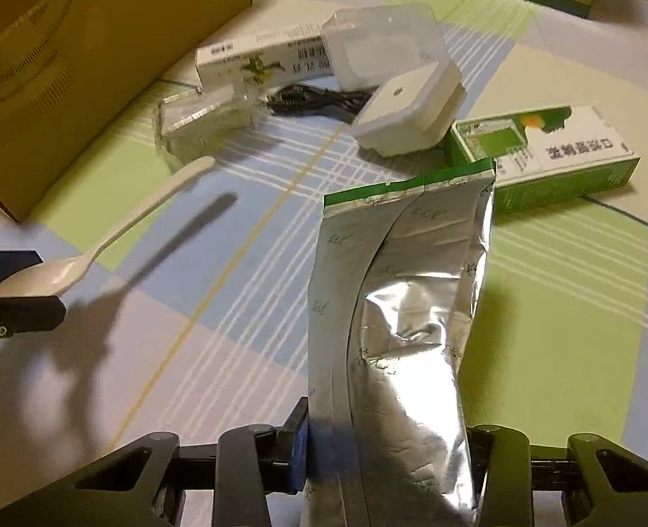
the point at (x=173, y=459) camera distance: 82 millimeters
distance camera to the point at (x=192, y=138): 280 millimeters
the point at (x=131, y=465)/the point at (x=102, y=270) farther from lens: the point at (x=102, y=270)
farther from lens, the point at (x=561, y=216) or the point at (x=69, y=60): the point at (x=69, y=60)
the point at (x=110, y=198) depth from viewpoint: 294 millimeters
